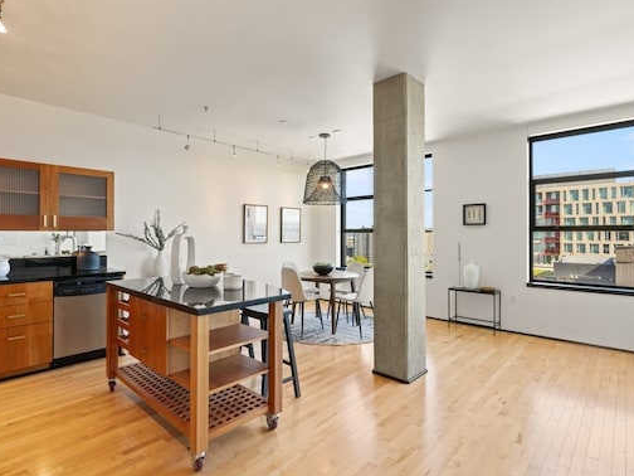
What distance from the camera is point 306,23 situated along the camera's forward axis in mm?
2568

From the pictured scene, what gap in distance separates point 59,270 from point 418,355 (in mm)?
3831

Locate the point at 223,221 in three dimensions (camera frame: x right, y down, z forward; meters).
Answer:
(-1.48, -0.27, 5.73)

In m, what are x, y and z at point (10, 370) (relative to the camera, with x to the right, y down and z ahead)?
(-2.75, 1.19, 3.19)

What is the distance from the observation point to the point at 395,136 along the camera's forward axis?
342cm

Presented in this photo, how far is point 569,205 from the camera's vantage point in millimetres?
4759

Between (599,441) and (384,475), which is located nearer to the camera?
(384,475)

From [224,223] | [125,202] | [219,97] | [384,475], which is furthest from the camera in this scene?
[224,223]

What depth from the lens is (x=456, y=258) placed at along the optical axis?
5661 millimetres

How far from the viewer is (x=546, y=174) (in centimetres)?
494

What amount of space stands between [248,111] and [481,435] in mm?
3877

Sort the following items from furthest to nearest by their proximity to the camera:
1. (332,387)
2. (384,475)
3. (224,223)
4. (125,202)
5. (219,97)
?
(224,223)
(125,202)
(219,97)
(332,387)
(384,475)

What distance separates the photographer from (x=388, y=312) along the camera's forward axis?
3.47m

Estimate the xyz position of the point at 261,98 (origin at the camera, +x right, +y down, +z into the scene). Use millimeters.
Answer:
(-607, -1497, 3942)

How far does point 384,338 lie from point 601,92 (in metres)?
3.36

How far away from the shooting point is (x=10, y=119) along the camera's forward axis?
12.3 ft

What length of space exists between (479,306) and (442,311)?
582 millimetres

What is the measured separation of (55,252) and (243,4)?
334 centimetres

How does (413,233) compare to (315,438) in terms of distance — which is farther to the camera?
(413,233)

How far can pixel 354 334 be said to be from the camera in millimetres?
4840

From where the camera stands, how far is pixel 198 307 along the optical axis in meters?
2.03

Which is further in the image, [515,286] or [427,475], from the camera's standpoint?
[515,286]

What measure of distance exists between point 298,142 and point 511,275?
3668 millimetres
